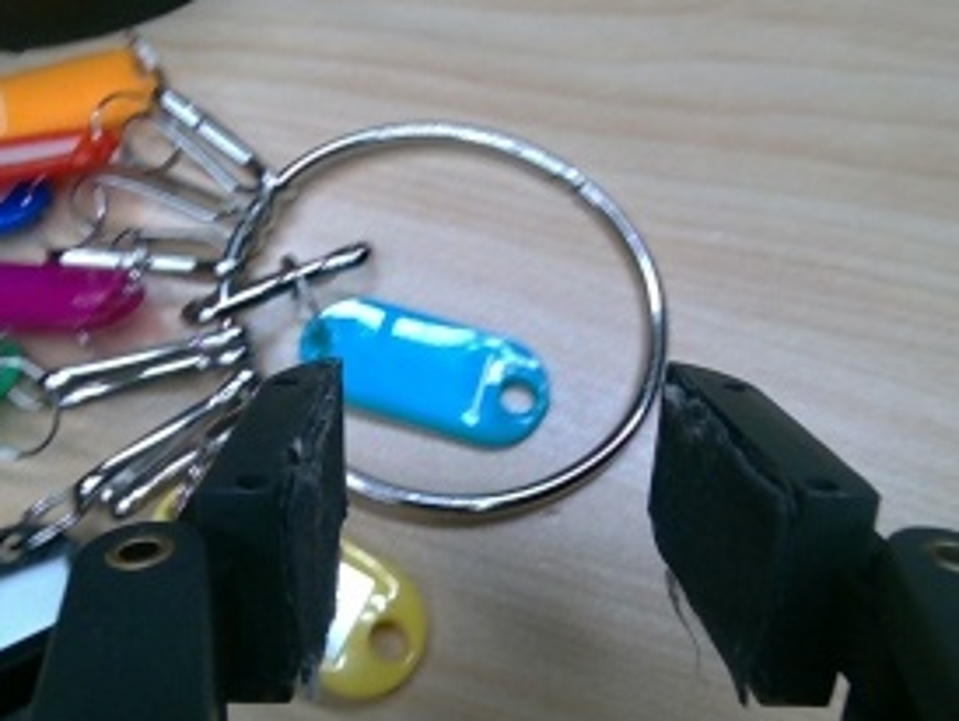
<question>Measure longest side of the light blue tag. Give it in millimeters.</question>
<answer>48 millimeters</answer>
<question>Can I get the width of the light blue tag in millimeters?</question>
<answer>21 millimeters</answer>
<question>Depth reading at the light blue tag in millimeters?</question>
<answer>142 millimeters</answer>
